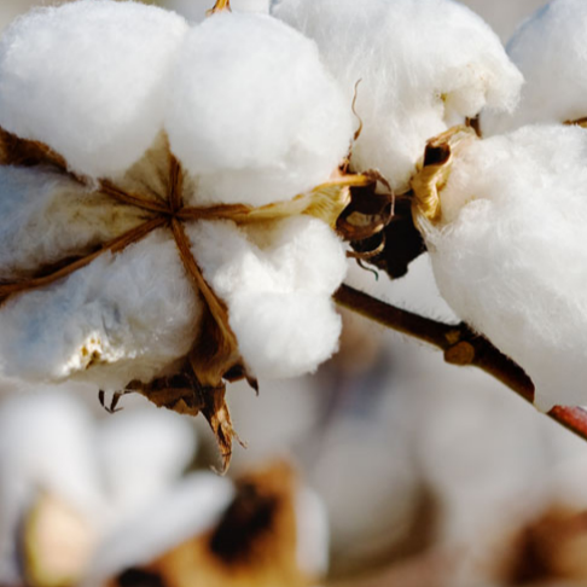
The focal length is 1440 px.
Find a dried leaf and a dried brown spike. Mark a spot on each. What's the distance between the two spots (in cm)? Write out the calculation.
Dried leaf: at (436, 169), depth ~ 29.4 cm
Dried brown spike: at (15, 143), depth ~ 28.2 cm
Offset across the image ~ 8.3 cm
Depth offset = 29.4 - 28.2 = 1.2 cm
Total distance = sqrt(offset across the image**2 + depth offset**2) = sqrt(8.3**2 + 1.2**2) = 8.4 cm
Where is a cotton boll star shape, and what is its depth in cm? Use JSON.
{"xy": [156, 202], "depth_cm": 27.8}
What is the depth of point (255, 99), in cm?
25.8
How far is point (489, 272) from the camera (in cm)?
28.8
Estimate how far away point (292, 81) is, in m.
0.263
